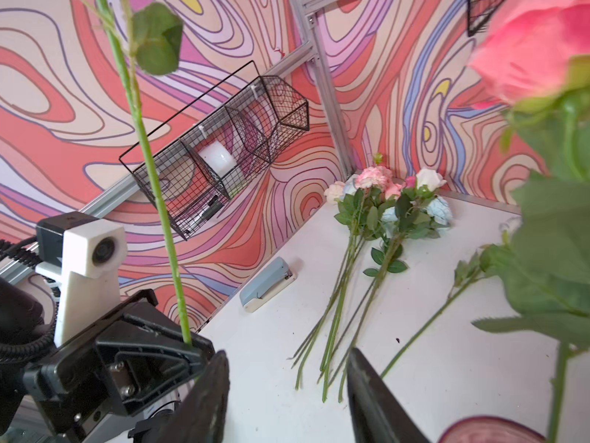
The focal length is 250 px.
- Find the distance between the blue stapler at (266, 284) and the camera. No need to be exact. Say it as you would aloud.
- Twenty-four inches.
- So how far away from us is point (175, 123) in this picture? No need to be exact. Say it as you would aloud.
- Twenty-one inches.
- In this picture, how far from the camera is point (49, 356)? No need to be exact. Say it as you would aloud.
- Six inches.
